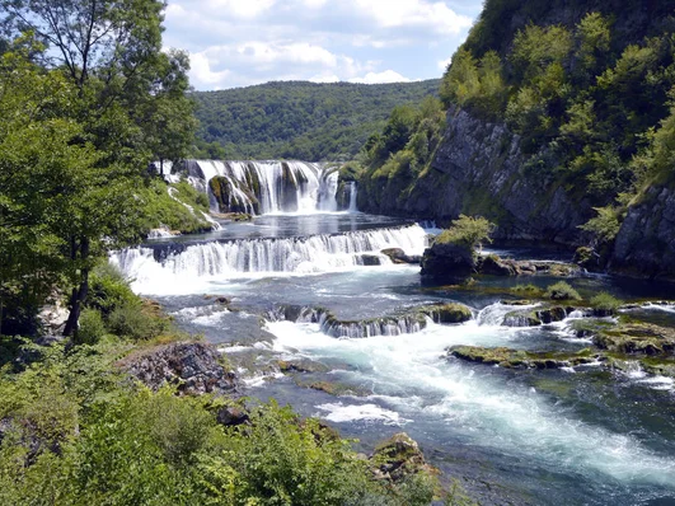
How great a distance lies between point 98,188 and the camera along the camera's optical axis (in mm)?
13870

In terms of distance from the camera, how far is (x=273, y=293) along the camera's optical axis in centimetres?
2885

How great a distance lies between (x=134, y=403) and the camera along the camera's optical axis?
9959 millimetres

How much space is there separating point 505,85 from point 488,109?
325cm

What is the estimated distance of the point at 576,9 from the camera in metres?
50.0

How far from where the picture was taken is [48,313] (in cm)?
1538

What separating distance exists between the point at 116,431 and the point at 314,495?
3000 mm

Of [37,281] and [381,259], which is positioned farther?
[381,259]

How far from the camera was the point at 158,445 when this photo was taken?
353 inches

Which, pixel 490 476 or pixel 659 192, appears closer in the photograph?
pixel 490 476

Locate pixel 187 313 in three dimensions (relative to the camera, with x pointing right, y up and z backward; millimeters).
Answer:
(-6632, -2673, -23904)

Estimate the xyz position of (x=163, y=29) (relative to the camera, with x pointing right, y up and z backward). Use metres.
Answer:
(-6.30, 8.08, -19.59)

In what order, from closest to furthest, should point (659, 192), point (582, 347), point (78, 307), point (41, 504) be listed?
point (41, 504) < point (78, 307) < point (582, 347) < point (659, 192)

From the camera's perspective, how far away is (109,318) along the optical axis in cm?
1636

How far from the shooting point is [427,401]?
15.7 metres

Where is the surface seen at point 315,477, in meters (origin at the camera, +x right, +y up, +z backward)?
(-0.31, -3.26, -7.82)

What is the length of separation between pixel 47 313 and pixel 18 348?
9.29ft

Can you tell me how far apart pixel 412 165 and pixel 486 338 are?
39178 mm

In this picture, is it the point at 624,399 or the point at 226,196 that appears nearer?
the point at 624,399

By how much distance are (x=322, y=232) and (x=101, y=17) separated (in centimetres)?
2924

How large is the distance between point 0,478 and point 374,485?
5358 mm

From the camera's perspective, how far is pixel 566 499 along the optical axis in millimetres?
10824

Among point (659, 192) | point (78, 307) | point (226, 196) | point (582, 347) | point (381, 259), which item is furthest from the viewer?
point (226, 196)
